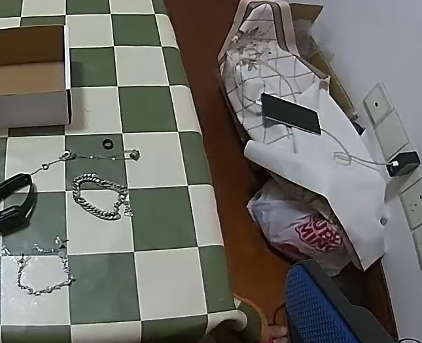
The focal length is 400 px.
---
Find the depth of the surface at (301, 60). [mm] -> 1048 millimeters
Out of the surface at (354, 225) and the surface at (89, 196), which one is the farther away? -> the surface at (354, 225)
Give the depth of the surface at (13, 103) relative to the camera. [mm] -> 431 millimeters
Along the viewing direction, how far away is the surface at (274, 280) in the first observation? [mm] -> 950 millimeters
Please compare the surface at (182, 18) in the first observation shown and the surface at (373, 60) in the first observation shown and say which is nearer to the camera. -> the surface at (373, 60) in the first observation shown
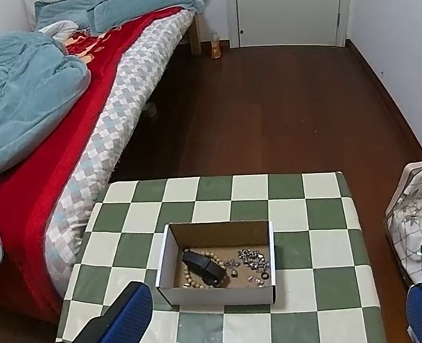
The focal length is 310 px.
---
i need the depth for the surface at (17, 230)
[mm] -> 593 millimeters
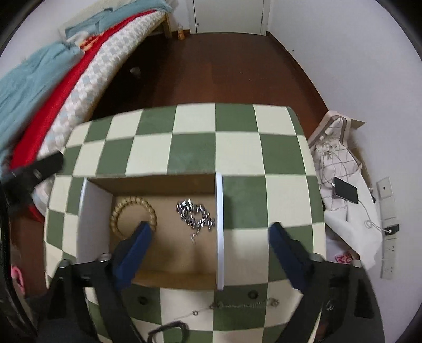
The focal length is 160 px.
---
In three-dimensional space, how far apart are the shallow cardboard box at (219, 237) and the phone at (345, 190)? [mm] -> 585 millimeters
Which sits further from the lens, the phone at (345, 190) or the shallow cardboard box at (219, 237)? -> the phone
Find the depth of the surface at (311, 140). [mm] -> 560 millimeters
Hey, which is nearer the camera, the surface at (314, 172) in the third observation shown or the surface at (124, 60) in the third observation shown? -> the surface at (314, 172) in the third observation shown
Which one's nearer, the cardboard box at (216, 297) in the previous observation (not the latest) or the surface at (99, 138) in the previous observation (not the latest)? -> the cardboard box at (216, 297) in the previous observation (not the latest)
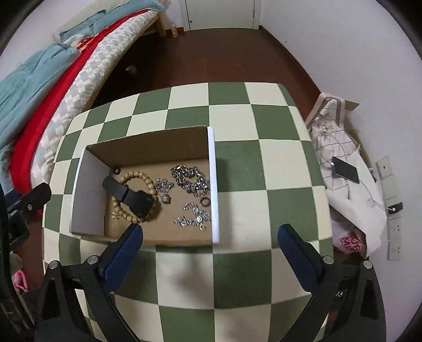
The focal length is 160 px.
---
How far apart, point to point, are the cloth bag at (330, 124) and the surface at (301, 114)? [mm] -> 333 millimeters
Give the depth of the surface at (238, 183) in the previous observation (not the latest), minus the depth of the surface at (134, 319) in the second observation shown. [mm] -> 137 millimeters
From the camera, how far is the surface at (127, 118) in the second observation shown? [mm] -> 963 millimeters
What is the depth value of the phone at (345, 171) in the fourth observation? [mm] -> 445 millimeters
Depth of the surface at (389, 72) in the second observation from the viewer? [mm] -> 1452 millimeters
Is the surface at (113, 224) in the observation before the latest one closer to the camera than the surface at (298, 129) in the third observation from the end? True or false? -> true
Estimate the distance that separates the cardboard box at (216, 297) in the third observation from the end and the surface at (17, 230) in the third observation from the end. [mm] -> 486 millimeters
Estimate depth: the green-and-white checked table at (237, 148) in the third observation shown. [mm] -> 255 millimeters
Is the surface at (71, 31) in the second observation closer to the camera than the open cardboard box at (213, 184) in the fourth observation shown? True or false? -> false
